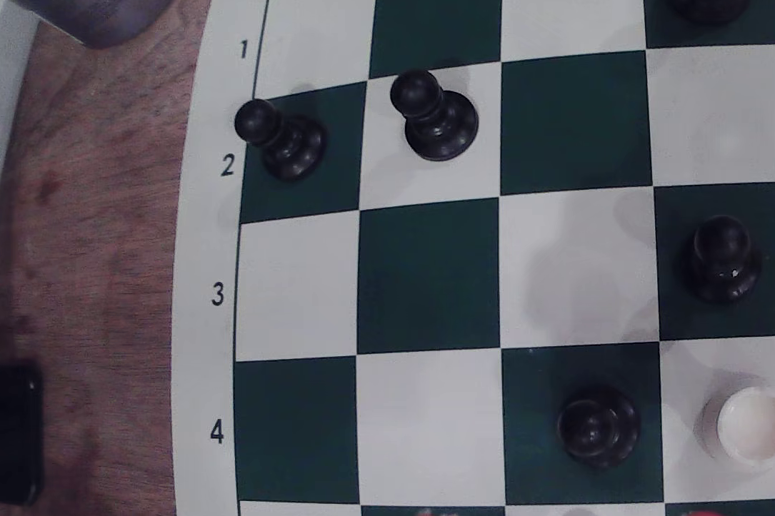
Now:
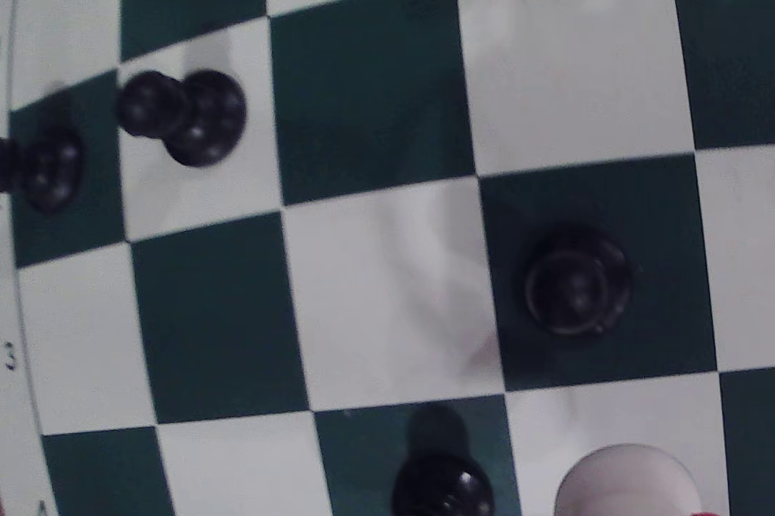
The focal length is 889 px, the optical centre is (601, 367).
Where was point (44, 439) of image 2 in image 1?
[237, 365]
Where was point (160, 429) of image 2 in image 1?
[359, 358]
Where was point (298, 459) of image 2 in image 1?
[481, 386]
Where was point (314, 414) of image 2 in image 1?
[502, 350]
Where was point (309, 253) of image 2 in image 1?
[517, 229]
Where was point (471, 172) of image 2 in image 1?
[648, 183]
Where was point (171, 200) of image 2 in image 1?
[404, 182]
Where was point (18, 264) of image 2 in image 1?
[244, 220]
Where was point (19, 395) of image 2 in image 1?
[220, 327]
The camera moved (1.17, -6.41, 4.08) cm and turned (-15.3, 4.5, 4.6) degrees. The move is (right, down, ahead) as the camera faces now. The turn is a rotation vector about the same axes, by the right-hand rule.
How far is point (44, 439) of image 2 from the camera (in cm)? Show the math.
Same point in image 1: (237, 365)
Lens distortion: too large to triangulate
Depth by eye: about 16.0 cm
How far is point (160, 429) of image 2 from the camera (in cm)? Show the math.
Same point in image 1: (359, 358)
Lens distortion: too large to triangulate
Depth by eye: about 15.8 cm
